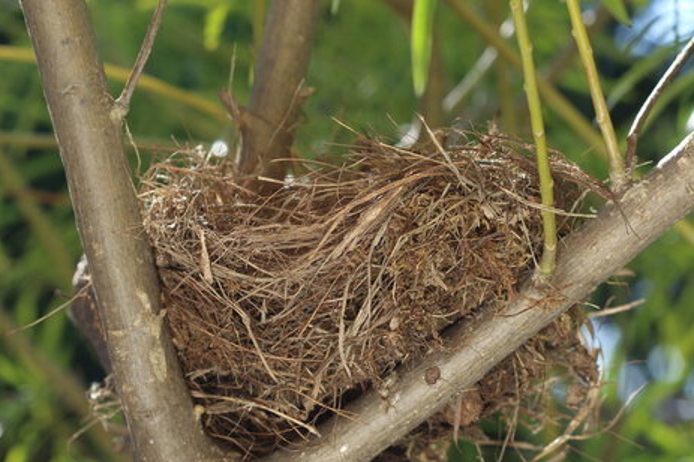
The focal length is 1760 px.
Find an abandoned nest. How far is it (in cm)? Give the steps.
Position in the image: (348, 278)
Opposite edges: (168, 309), (568, 228)
Size in the image = sqrt((568 - 168)^2 + (309 - 228)^2) = 408 px
Real size ≈ 12.0 cm
Distance from the camera = focal length * real size / size in the image = 1760 * 12.0 / 408 = 51.8 cm
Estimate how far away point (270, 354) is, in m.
0.52
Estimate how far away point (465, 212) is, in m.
0.50
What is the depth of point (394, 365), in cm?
51.7
